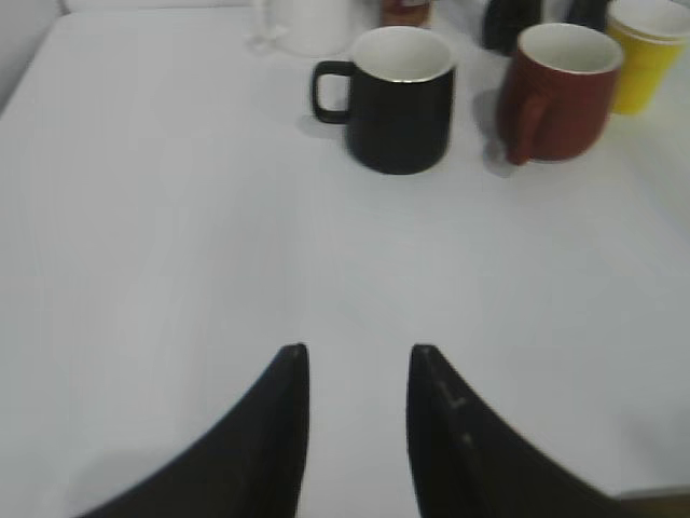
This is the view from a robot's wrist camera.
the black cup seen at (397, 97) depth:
38.6 cm
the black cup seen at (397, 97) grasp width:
11.3 cm
